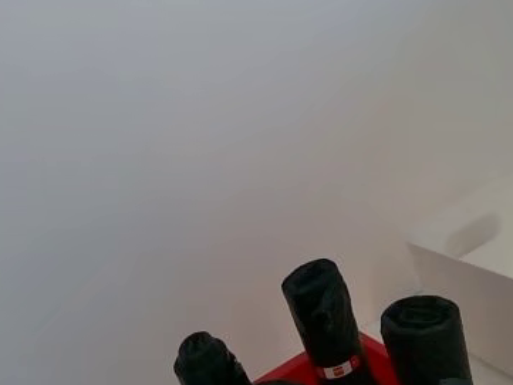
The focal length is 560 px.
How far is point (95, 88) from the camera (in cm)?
45.9
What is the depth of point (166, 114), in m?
0.489
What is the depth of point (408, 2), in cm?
59.1
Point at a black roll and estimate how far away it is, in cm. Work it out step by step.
Location: (317, 294)
Edges: (314, 365), (362, 347)
Apparent size = sqrt((362 - 314)^2 + (365 - 347)^2) = 51 px
True size: about 3.8 cm
Distance from the camera = focal length * true size / apparent size = 560 * 3.8 / 51 = 41.7 cm
